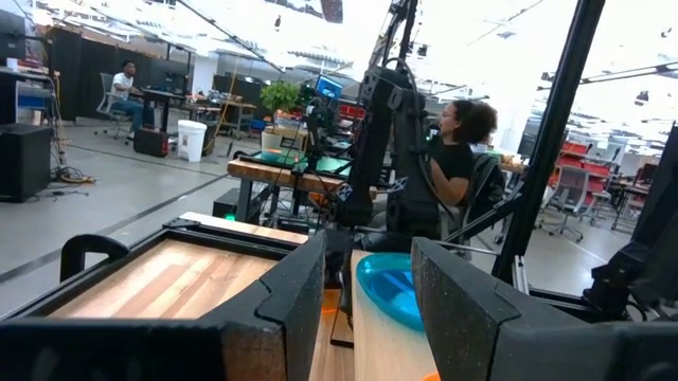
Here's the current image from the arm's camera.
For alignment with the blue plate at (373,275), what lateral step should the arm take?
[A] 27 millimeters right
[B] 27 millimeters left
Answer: [A] 27 millimeters right
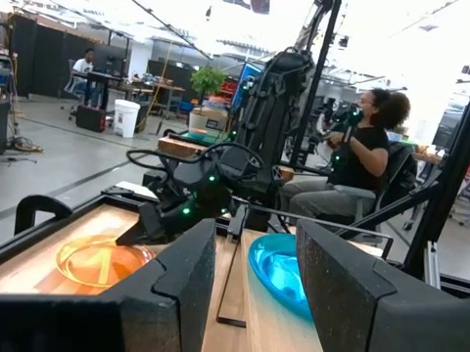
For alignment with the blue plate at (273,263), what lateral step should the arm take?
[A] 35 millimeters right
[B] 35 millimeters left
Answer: [A] 35 millimeters right
